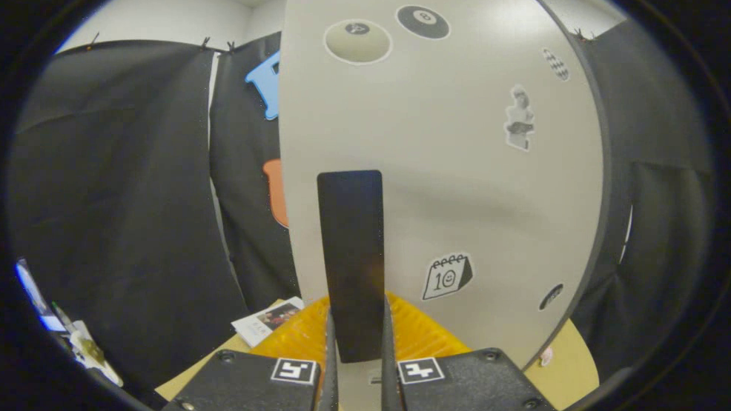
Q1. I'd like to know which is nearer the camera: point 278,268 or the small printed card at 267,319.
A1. the small printed card at 267,319

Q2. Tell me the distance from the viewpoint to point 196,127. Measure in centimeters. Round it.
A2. ~80 cm

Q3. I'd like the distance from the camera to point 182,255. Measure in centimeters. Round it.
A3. ~74 cm

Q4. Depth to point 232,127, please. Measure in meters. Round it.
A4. ~0.87 m

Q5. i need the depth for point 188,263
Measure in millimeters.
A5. ~756 mm

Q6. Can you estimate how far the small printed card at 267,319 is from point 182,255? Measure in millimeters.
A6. ~502 mm

